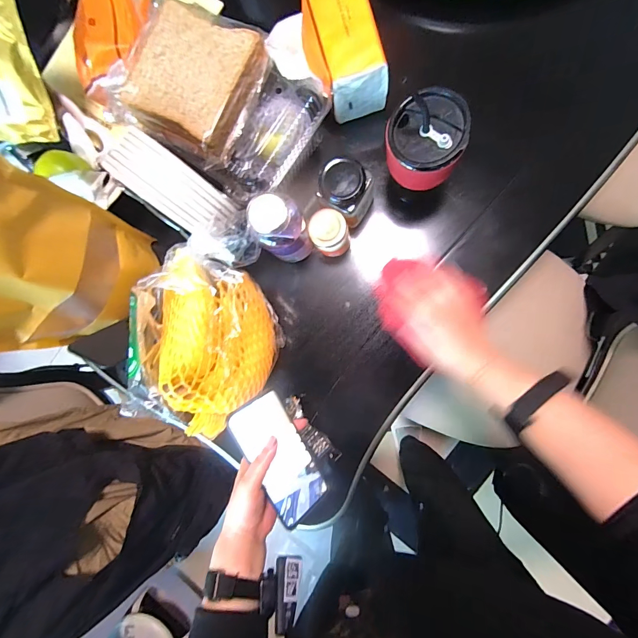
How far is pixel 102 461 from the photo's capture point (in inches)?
25.18

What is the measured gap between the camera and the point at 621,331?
652mm

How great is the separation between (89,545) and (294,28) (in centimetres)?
82.7

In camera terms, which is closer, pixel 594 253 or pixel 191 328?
pixel 191 328

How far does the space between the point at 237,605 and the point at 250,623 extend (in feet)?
0.088

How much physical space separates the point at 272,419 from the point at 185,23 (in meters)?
0.479

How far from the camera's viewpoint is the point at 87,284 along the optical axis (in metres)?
0.455

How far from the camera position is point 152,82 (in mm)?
412

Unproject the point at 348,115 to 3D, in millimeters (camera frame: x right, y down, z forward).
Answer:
(43, -291, 497)

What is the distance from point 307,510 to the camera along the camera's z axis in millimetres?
443

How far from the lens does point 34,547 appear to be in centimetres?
51.3

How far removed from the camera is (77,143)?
0.523 meters

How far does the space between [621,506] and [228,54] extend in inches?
23.62

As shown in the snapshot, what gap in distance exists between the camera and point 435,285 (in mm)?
461

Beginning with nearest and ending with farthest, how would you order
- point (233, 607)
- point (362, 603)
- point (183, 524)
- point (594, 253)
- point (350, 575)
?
point (362, 603) < point (350, 575) < point (233, 607) < point (183, 524) < point (594, 253)

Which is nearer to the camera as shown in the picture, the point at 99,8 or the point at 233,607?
the point at 233,607

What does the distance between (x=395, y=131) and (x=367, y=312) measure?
23.2 centimetres

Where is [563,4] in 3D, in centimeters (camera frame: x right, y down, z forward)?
(35.1, -45.2, 48.1)

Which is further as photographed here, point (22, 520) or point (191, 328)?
point (22, 520)

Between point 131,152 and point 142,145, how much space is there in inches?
0.56

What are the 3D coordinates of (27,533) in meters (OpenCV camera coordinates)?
(-0.408, 0.302, 0.514)

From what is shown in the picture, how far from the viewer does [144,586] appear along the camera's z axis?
1217 mm

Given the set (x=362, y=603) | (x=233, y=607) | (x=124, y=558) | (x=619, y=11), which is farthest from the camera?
(x=124, y=558)
